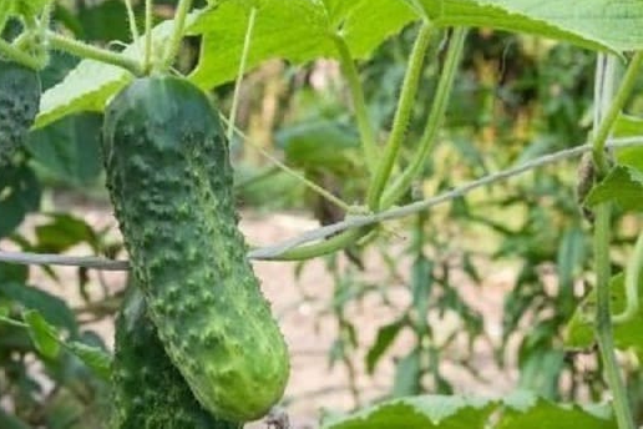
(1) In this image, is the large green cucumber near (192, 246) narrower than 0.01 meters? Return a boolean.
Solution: False
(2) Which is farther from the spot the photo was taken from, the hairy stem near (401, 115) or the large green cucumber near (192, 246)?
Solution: hairy stem
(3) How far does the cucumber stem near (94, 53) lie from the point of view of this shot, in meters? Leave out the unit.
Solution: 0.85
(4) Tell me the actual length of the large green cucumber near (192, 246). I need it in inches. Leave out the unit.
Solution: 4
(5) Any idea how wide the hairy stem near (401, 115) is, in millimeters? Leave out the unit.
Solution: 6
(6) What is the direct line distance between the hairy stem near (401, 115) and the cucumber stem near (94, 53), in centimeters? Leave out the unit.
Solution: 15
